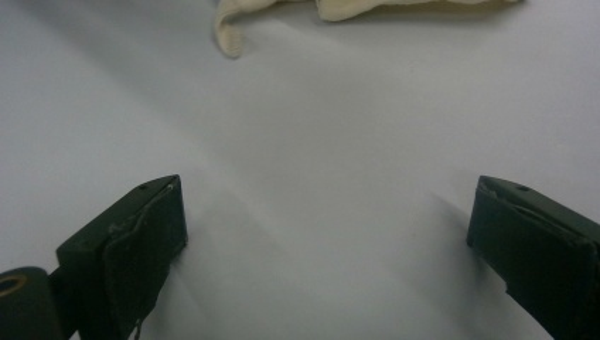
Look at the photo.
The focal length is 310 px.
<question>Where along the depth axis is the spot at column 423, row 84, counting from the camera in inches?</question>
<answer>About 5.1 inches</answer>
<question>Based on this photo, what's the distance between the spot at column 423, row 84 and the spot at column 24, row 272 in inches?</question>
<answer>About 5.4 inches</answer>
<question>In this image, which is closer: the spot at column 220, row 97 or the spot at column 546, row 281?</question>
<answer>The spot at column 546, row 281</answer>
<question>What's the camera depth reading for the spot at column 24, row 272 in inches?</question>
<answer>About 2.1 inches</answer>
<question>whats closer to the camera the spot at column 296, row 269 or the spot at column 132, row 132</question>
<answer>The spot at column 296, row 269</answer>
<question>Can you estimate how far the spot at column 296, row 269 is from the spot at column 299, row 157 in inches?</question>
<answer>About 1.6 inches</answer>
